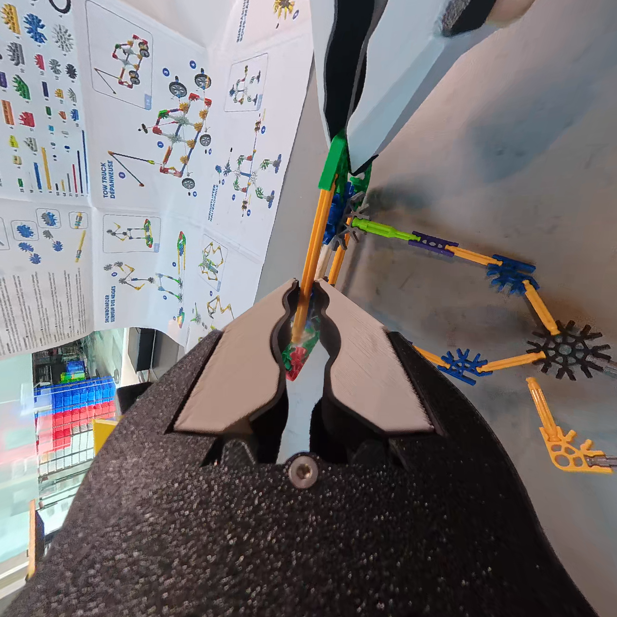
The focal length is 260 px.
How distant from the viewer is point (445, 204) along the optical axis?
0.142m

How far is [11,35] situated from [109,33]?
0.074 meters

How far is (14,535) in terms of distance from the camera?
12.350 ft

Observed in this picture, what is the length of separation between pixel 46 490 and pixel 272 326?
19.990ft

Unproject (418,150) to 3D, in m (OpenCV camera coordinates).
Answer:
(0.064, -0.092, 0.152)

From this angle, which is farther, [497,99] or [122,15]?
[122,15]

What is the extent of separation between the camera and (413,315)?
0.516 feet

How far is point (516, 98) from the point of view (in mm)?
120

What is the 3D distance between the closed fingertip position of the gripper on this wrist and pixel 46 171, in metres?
0.303

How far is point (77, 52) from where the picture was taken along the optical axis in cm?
23.7

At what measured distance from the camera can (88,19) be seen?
9.18 inches

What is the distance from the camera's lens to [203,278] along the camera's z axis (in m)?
0.343

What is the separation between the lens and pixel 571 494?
0.365 ft

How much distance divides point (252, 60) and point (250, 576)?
1.191 feet

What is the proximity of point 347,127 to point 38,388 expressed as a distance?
505.8cm

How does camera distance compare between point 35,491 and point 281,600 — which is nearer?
point 281,600

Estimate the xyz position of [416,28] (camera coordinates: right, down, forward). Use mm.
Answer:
(29, -75, 69)

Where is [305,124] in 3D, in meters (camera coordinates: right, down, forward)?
(-0.003, -0.151, 0.213)

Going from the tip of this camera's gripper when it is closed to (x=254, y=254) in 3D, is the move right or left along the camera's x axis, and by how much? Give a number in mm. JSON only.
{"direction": "left", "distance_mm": 55}

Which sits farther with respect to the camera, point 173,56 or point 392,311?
point 173,56

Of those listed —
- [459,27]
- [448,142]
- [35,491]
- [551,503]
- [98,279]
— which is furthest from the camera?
[35,491]

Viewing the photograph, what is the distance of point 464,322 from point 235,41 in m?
0.362

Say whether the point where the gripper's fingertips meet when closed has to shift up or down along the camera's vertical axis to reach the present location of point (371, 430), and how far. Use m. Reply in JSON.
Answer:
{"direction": "down", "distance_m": 0.045}

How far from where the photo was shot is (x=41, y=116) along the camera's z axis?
0.239m

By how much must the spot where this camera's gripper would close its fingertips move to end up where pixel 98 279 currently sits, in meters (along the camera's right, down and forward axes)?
(-0.277, -0.024, 0.189)

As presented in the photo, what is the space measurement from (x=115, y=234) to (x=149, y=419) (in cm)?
35.2

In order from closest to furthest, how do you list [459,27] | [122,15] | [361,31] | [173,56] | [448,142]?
[459,27] < [361,31] < [448,142] < [122,15] < [173,56]
